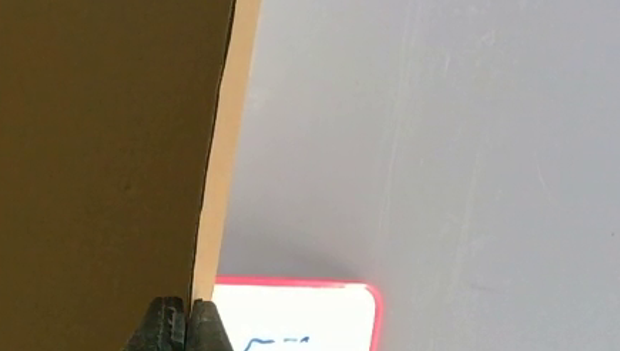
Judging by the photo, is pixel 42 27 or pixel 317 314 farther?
pixel 317 314

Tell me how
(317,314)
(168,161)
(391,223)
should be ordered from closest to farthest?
(168,161)
(317,314)
(391,223)

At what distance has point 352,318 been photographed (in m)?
0.514

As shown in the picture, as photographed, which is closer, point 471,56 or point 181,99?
point 181,99

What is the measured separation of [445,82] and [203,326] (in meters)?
0.433

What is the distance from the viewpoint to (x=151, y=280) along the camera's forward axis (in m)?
0.178

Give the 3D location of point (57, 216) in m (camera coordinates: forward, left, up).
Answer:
(0.185, 0.079, -0.012)

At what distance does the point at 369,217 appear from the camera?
0.531 metres

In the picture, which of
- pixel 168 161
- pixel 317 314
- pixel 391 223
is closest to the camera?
pixel 168 161

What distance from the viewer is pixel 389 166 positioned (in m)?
0.526

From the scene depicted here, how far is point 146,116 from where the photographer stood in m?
0.184

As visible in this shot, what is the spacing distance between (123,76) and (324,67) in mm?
355

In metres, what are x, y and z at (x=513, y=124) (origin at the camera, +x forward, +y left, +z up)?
(0.509, -0.153, 0.037)

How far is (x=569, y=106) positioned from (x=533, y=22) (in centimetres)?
6.8

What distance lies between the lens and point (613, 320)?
49.8 cm

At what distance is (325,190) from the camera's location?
535mm

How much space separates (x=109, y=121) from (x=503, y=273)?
0.403 metres

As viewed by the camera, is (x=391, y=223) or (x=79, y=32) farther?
(x=391, y=223)

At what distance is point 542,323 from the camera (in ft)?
1.668

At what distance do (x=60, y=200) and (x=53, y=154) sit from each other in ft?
0.048

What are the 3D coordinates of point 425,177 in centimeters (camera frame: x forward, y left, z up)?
(52.2, -9.1, -0.3)

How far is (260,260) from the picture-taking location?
1.789 ft
